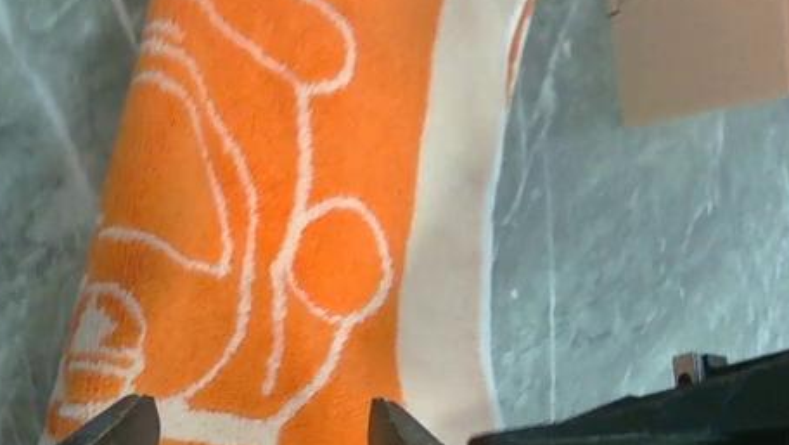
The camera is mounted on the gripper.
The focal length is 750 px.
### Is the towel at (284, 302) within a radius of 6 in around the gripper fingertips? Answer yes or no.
yes

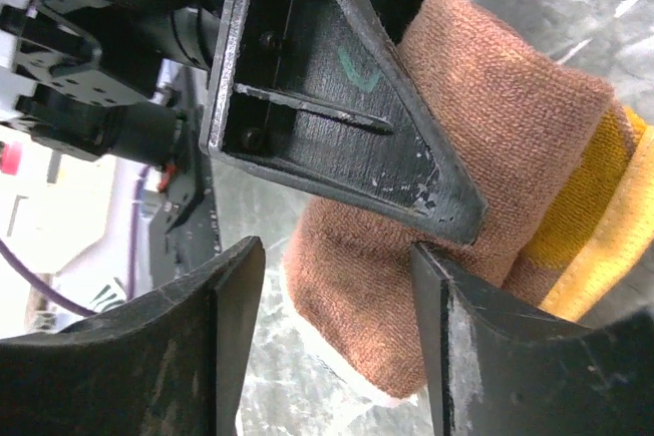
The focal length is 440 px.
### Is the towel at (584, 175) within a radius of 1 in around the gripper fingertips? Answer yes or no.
no

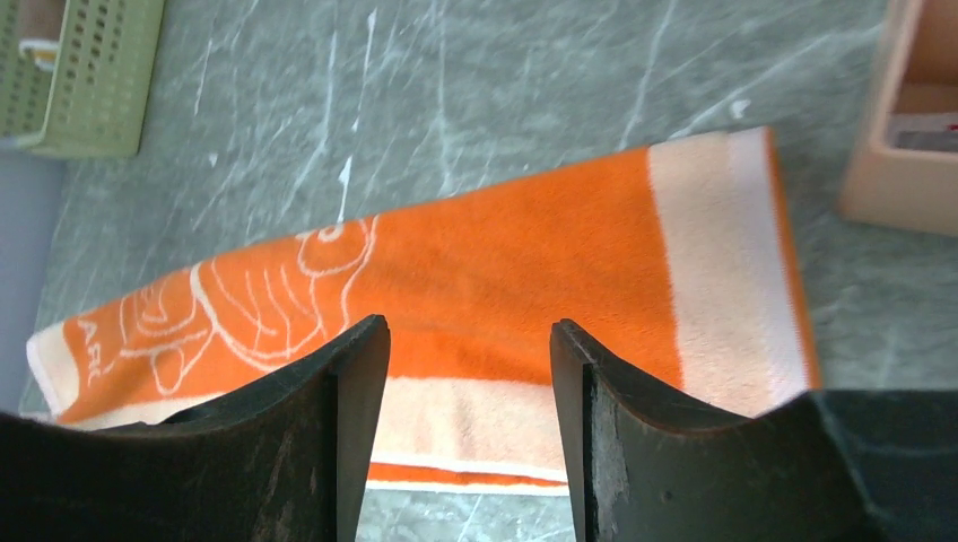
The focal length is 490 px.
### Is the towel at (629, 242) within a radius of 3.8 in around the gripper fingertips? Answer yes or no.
no

